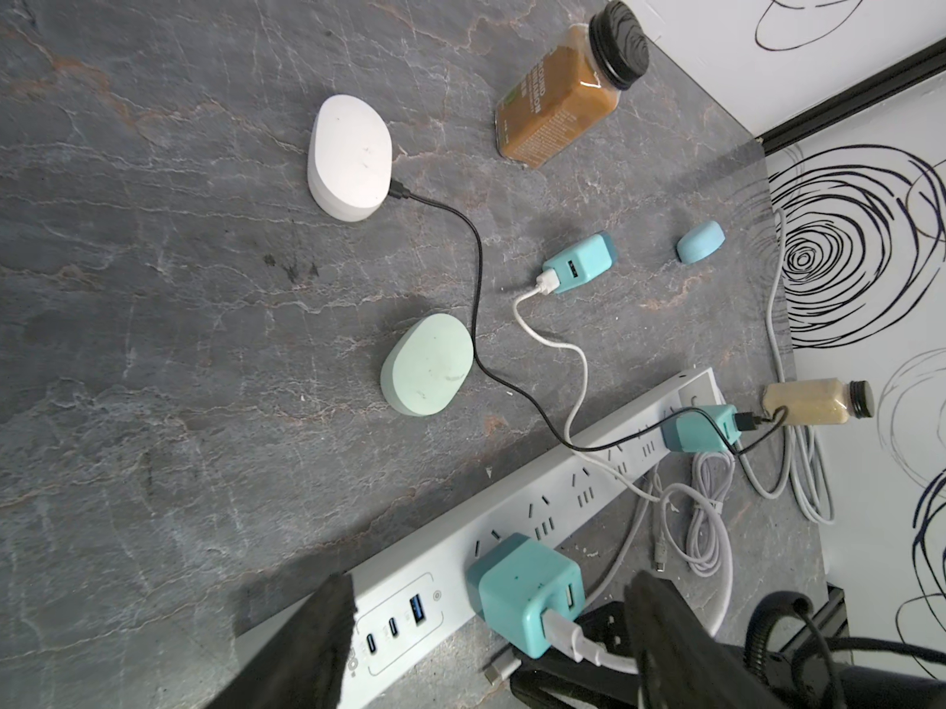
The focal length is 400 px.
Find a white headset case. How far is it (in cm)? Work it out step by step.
Location: (350, 155)
Edge pixels: (341, 220), (359, 98)
Apparent size = √((359 − 341)² + (220 − 98)²) = 123 px
Real size ≈ 6.3 cm
Distance from the camera = focal length × real size / apparent size = 400 × 6.3 / 123 = 20.5 cm
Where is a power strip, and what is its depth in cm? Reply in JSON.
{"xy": [514, 509], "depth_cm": 23.2}
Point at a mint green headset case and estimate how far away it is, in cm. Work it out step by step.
Location: (427, 365)
Edge pixels: (398, 410), (458, 319)
Apparent size = √((458 − 398)² + (410 − 319)²) = 109 px
Real size ≈ 6.0 cm
Distance from the camera = focal length × real size / apparent size = 400 × 6.0 / 109 = 22.0 cm
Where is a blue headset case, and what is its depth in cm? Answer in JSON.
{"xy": [702, 241], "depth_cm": 43.1}
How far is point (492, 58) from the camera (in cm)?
31.6
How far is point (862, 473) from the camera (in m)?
0.622
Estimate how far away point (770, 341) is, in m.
0.594
